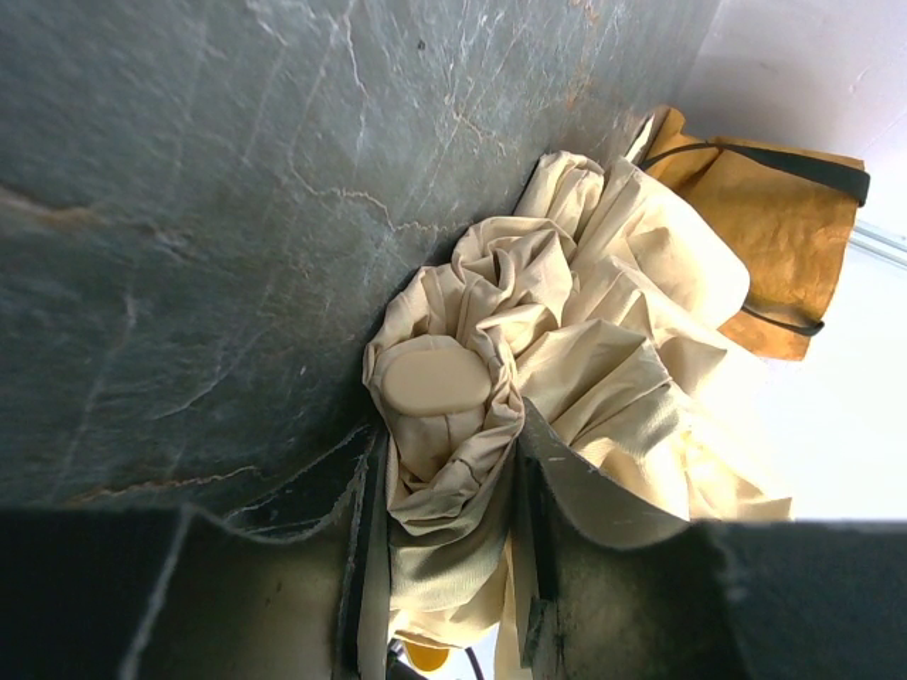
Question: Robot, how far are your fingertips from the fabric at x=590, y=298?
[A] 12 millimetres
[B] 25 millimetres
[C] 53 millimetres
[D] 110 millimetres
Answer: C

Question: How far does the pale round knob at x=445, y=381 lie from the point of view of this shot?
[A] 44 millimetres
[B] 115 millimetres
[C] 71 millimetres
[D] 186 millimetres
Answer: B

